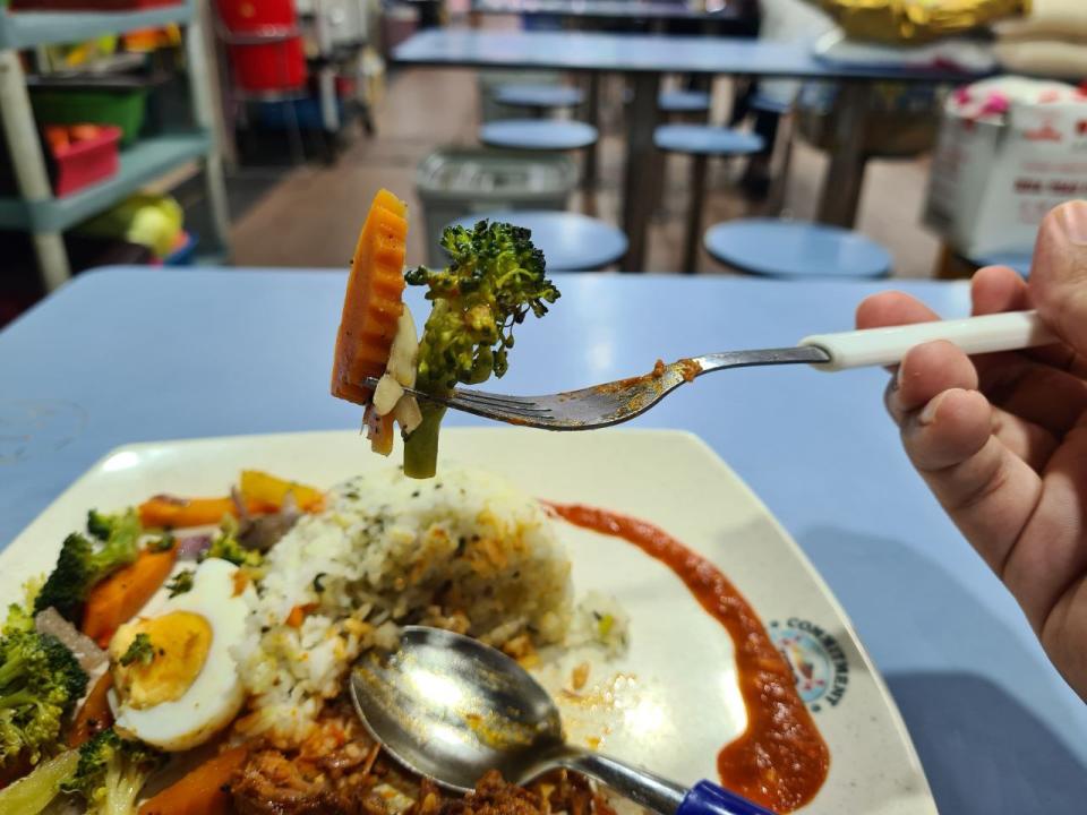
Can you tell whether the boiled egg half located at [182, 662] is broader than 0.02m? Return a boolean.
true
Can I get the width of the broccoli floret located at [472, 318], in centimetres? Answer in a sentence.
The span of the broccoli floret located at [472, 318] from edge to edge is 2.7cm.
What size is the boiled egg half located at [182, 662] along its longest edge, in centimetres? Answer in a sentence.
The physical length of the boiled egg half located at [182, 662] comes to roughly 5.2cm.
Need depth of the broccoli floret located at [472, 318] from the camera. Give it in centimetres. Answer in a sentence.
The broccoli floret located at [472, 318] lies at roughly 22.1cm from the camera.
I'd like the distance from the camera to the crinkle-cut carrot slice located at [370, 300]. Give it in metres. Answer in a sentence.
The crinkle-cut carrot slice located at [370, 300] lies at roughly 0.219m from the camera.
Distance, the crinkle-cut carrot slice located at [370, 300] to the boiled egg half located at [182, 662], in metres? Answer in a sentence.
The actual distance between the crinkle-cut carrot slice located at [370, 300] and the boiled egg half located at [182, 662] is close to 0.116m.
